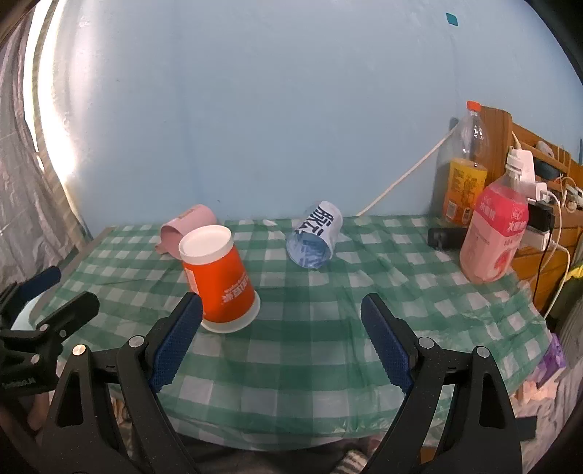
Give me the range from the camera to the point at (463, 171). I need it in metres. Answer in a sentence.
The point at (463, 171) sits 0.302 metres from the camera.
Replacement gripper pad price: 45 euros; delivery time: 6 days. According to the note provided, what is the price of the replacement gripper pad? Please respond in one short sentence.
The replacement gripper pad costs 45 euros.
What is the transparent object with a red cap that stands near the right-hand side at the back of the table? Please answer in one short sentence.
It is a plastic bottle containing orange liquid.
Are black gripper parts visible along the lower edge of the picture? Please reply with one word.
Yes
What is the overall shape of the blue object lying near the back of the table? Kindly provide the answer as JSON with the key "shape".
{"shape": "cylinder"}
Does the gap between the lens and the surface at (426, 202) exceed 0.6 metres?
no
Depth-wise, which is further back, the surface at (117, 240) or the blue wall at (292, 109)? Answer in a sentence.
Of the pair the surface at (117, 240) and the blue wall at (292, 109), the one farther out is the surface at (117, 240).
